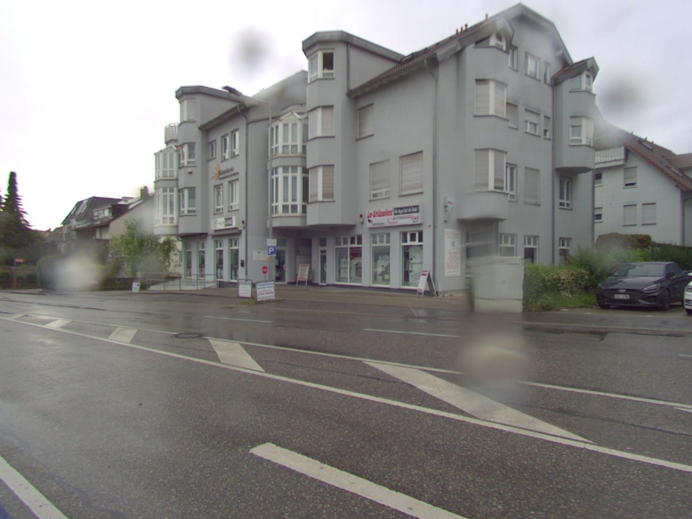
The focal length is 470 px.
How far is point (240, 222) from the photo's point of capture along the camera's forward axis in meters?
26.1

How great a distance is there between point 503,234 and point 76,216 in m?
70.1

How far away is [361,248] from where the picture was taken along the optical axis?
2292 centimetres

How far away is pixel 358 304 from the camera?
17.9 meters

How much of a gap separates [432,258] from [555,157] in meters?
10.4

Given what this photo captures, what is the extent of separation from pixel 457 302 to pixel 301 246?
473 inches

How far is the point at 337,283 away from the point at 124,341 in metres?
15.5

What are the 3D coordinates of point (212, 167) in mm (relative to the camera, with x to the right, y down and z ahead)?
(-8327, -5568, 29268)

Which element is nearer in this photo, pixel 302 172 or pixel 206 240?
pixel 302 172

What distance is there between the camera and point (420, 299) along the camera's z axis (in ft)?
62.1

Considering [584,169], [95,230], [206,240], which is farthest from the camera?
[95,230]

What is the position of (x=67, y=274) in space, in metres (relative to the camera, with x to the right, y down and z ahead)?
(-21.22, 1.11, 35.79)

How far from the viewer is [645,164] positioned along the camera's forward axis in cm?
3396

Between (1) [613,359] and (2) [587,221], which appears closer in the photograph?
(1) [613,359]

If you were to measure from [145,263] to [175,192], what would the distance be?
861 centimetres

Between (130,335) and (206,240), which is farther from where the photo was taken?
(206,240)

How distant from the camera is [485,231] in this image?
20762mm

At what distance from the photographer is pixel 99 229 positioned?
2113 inches

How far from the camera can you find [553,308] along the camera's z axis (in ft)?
43.7

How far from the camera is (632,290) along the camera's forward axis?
13214 millimetres

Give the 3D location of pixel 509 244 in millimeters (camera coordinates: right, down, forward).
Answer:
(7739, -708, 22163)

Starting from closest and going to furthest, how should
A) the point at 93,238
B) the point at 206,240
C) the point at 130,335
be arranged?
1. the point at 130,335
2. the point at 206,240
3. the point at 93,238

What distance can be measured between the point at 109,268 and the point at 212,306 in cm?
3033
